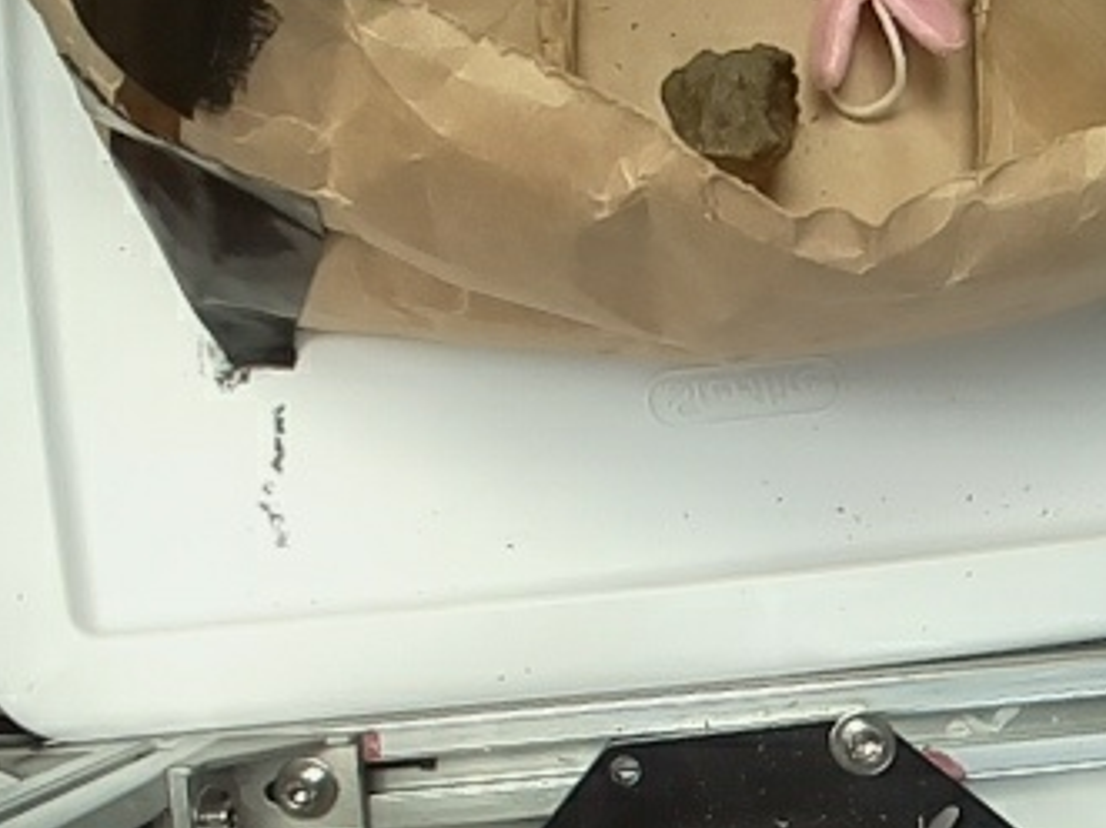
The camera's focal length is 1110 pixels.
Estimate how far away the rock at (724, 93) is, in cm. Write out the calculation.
Real span ≈ 3.3 cm
Opposite edges: (677, 68), (795, 132)
Span in the image = √((795 - 677)² + (132 - 68)²) = 134 px
Depth = focal length × real span / span in the image = 1110 × 3.3 / 134 = 27.3 cm
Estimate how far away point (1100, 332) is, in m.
0.279
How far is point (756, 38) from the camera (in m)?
0.279
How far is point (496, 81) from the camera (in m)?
0.154
